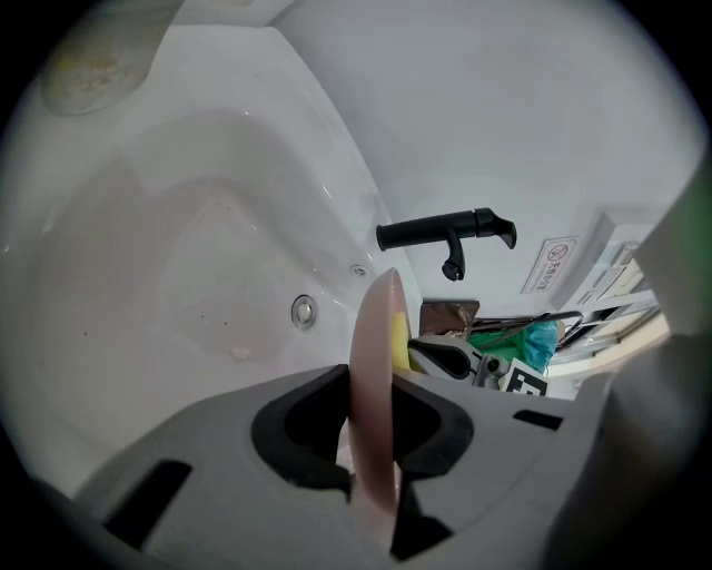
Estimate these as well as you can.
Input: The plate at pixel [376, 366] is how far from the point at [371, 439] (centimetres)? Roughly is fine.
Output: 4
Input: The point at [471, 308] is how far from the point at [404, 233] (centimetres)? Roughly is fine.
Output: 47
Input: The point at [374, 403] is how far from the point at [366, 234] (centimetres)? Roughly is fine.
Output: 22
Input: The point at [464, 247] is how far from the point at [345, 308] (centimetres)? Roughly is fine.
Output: 33
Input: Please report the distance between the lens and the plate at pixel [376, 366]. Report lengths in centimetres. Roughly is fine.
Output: 9
